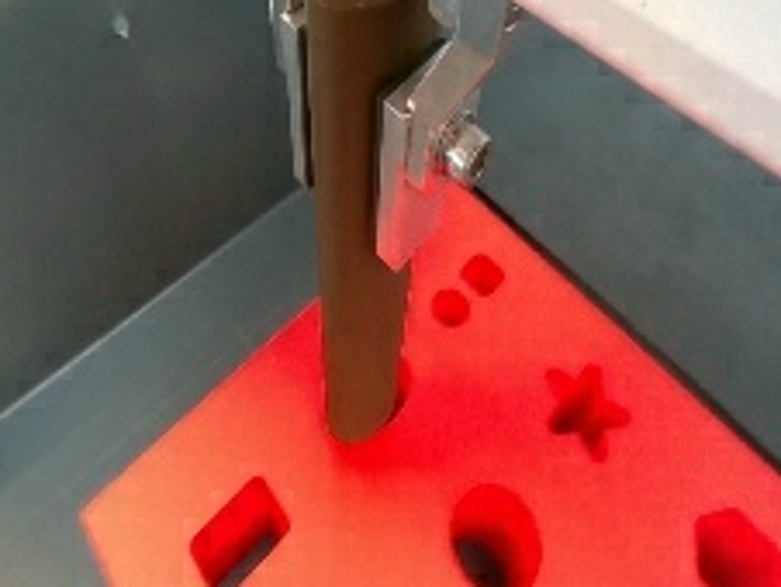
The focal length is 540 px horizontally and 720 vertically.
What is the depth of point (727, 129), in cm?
6.3
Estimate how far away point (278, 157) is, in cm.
35.8
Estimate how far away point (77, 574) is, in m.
0.25
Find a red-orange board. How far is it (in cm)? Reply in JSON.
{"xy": [551, 536], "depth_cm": 21.3}
